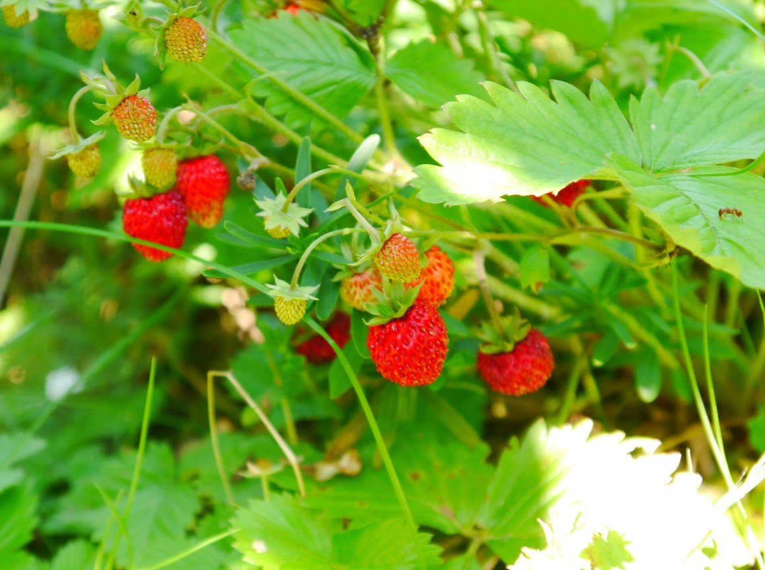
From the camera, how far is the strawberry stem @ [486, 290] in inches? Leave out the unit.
7.9
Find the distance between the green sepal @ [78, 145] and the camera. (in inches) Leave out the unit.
7.3
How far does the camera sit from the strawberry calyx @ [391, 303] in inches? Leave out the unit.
7.2
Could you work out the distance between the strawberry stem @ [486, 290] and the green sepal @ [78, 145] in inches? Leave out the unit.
3.1
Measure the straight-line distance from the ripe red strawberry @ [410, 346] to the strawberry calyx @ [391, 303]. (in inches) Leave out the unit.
0.4
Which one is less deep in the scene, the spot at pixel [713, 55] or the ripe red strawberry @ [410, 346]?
ripe red strawberry @ [410, 346]
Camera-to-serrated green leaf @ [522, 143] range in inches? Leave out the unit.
7.1
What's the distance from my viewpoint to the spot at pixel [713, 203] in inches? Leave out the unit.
6.9
